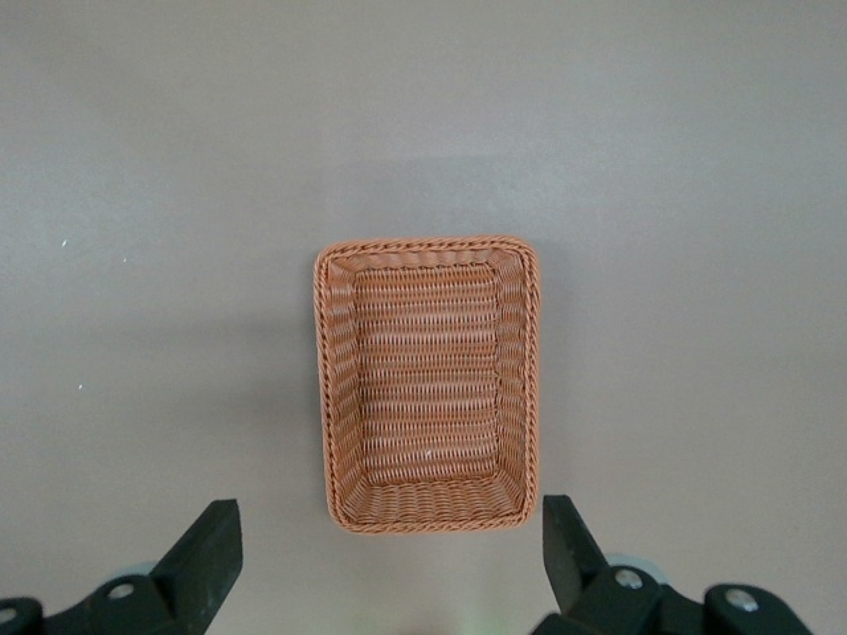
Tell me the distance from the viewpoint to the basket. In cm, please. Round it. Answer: ~62 centimetres
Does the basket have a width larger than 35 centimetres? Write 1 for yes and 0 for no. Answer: 0
